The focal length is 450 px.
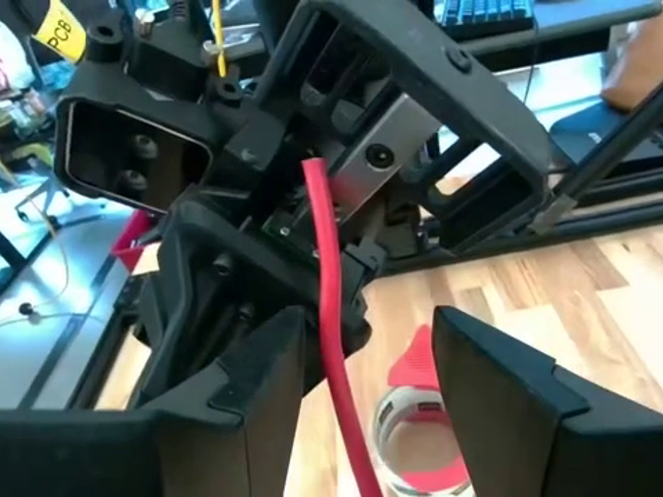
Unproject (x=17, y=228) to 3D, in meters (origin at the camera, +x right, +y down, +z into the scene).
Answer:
(-2.125, -0.135, 2.947)

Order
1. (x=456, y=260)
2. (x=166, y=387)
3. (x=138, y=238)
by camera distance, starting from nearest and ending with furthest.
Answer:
(x=166, y=387), (x=456, y=260), (x=138, y=238)

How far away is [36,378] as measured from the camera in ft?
5.843

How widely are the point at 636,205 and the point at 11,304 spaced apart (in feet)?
8.860

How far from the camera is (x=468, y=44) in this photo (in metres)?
0.708

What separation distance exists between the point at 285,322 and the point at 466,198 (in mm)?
49

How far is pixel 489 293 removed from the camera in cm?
46.8

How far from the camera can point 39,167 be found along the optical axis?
2907 millimetres

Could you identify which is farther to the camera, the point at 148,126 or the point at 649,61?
the point at 649,61

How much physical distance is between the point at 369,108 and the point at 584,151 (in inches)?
22.25

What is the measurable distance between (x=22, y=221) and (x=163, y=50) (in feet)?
11.666

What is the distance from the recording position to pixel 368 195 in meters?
0.101

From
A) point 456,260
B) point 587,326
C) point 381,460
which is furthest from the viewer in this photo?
point 456,260

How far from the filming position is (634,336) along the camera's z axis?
390 mm

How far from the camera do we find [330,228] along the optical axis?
102 millimetres

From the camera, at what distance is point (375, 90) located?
0.097 m

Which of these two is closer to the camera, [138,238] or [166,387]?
[166,387]

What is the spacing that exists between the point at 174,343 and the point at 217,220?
0.031m

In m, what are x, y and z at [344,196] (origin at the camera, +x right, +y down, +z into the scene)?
(0.003, -0.012, 0.103)

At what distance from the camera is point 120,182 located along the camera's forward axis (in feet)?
0.493

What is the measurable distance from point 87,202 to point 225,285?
337.3 cm

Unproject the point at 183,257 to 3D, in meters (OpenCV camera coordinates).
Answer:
(-0.037, 0.002, 0.110)

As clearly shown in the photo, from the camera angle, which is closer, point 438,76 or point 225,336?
point 438,76
